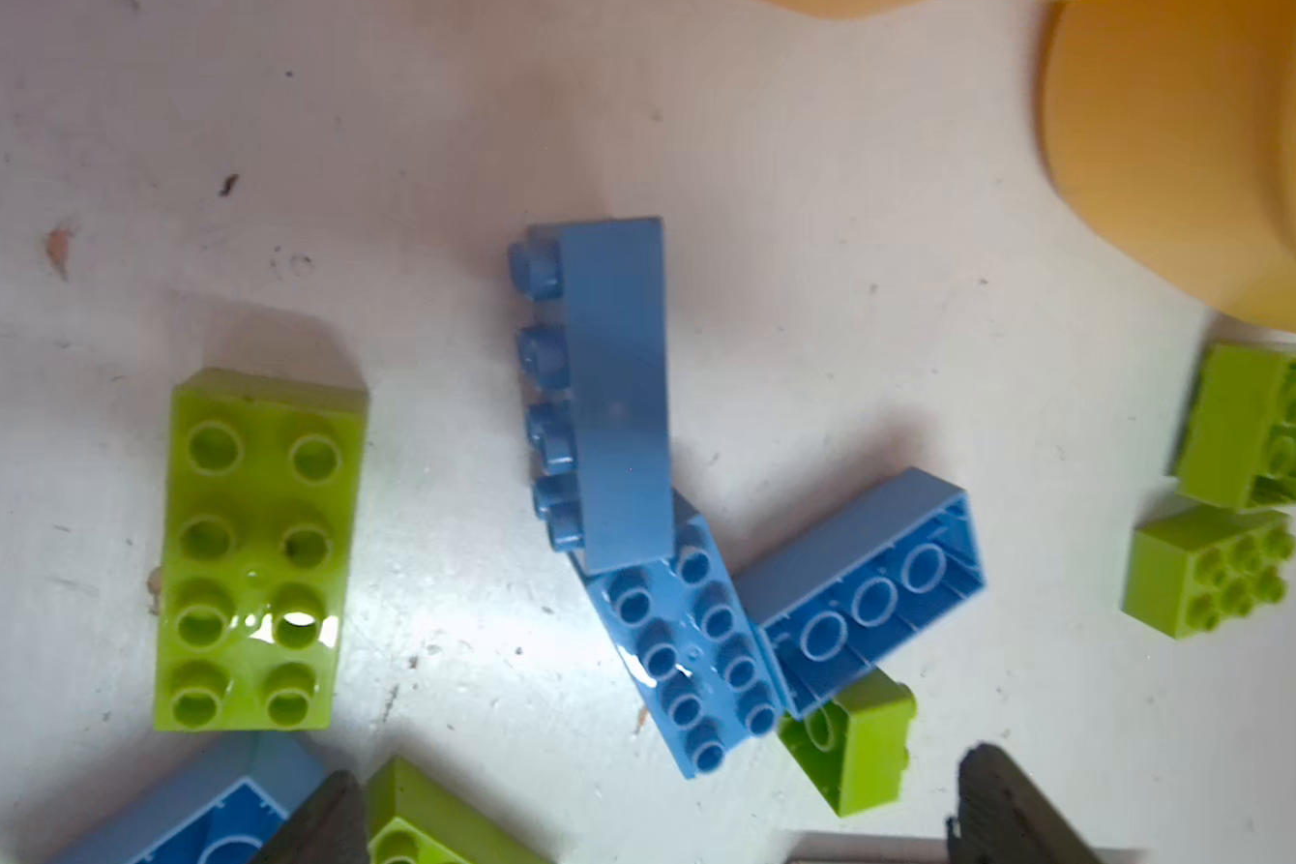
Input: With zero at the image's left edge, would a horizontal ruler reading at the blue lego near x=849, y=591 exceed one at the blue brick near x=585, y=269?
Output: yes
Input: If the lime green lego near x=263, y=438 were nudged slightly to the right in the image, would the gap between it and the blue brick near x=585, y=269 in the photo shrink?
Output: yes
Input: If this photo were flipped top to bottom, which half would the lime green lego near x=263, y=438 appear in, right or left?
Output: left
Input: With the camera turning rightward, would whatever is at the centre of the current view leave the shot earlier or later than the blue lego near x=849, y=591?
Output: earlier
